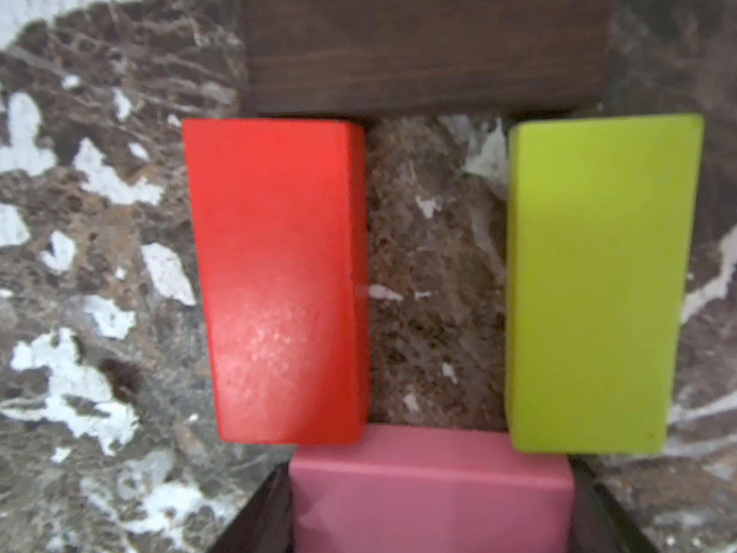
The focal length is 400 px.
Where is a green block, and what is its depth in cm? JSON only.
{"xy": [597, 280], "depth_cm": 7.2}
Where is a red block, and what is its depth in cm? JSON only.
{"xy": [279, 280], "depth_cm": 7.5}
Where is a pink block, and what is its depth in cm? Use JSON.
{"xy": [429, 492], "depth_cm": 8.3}
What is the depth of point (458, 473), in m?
0.08
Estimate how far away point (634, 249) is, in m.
0.07
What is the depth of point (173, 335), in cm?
9.7
